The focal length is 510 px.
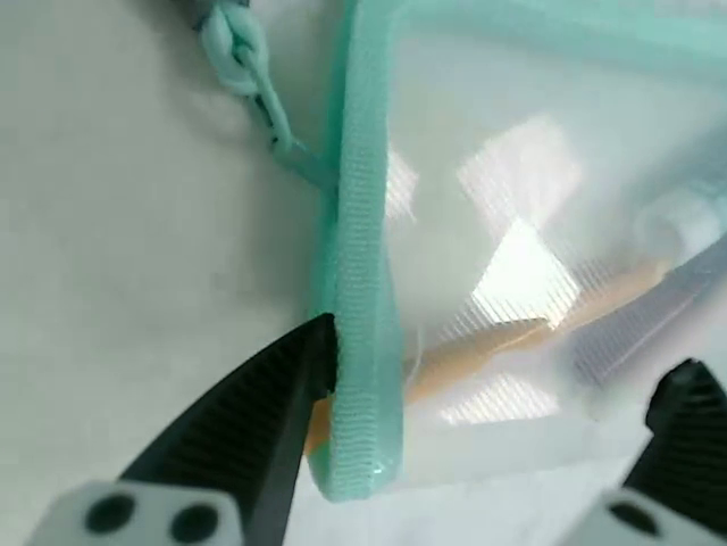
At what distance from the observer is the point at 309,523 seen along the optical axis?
0.18 m

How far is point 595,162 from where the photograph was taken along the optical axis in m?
0.19

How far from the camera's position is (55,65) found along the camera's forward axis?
0.13 m

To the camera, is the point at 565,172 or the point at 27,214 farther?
the point at 565,172

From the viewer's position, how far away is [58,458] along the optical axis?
14.5 cm

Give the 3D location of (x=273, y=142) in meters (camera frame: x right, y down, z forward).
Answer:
(-0.024, -0.036, 0.151)

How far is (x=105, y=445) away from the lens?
0.489 feet

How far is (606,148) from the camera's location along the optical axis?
19.4 cm

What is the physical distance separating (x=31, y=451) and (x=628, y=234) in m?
0.22

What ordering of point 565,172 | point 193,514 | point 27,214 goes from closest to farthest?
1. point 193,514
2. point 27,214
3. point 565,172

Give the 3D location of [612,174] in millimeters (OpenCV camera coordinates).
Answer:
(97, -34, 197)

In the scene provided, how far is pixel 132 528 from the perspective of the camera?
0.07 metres

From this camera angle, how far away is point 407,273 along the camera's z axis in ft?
0.57

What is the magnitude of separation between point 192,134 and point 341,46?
0.05m

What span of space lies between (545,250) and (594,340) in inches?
1.83

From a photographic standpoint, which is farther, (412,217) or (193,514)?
(412,217)

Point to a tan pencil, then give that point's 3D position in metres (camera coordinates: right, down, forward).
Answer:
(511,340), at (0.058, 0.029, 0.195)

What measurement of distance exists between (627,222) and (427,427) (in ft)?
0.37
